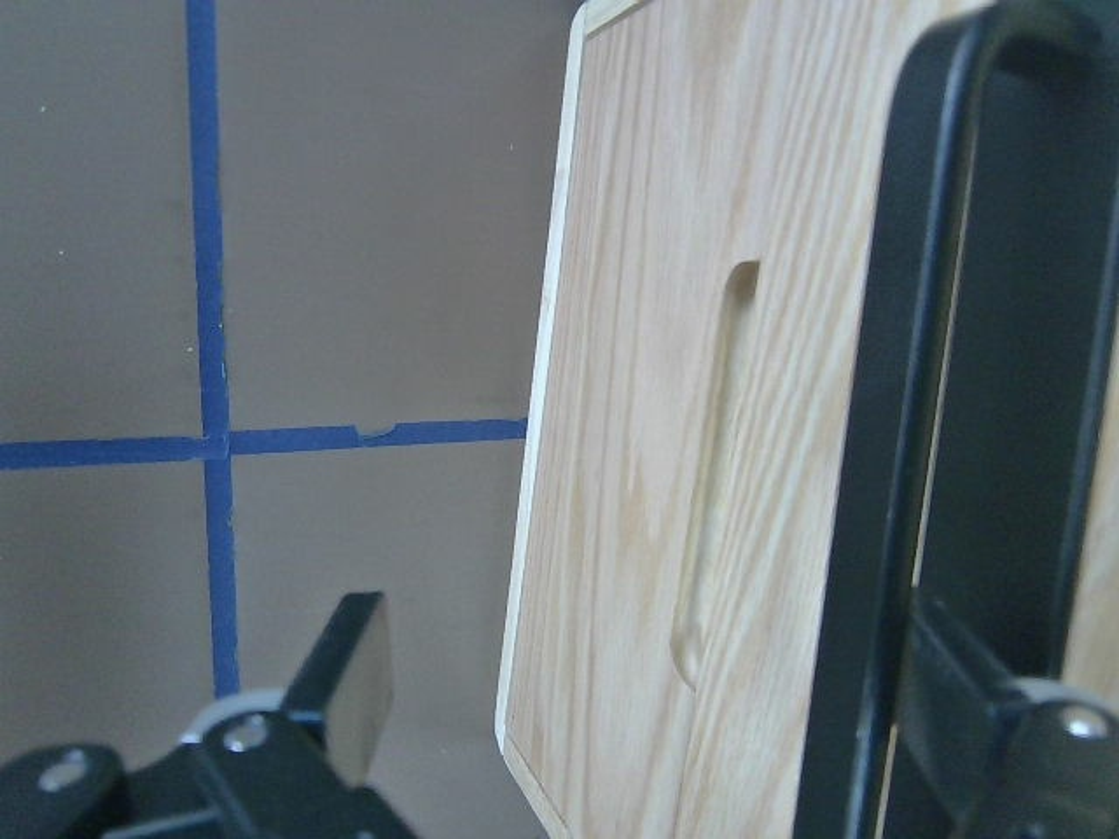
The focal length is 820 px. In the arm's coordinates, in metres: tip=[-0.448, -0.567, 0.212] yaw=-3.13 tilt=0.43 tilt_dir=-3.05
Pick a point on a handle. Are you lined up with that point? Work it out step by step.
Handle: pixel (1032, 39)
Going straight down, the gripper lands at: (405, 433)
Offset right in the picture ≈ 0.051 m
Offset up in the picture ≈ 0.100 m
Picture right, in the arm's axes = (cos(yaw), sin(yaw)) = (cos(-3.13), sin(-3.13)) = (-1.000, -0.012)
Picture up, in the arm's axes = (-sin(yaw), cos(yaw)) = (0.012, -1.000)
Move = offset right × picture right + offset up × picture up = 0.051 × (-1.000, -0.012) + 0.100 × (0.012, -1.000) = (-0.050, -0.101) m
Goal = tip + move = (-0.448, -0.567) + (-0.050, -0.101) = (-0.498, -0.668) m
Distance to move = √((-0.050)² + (-0.101)²) = 0.113 m
Lined up (within 0.02 m)? 0.113 ≥ 0.02, so no
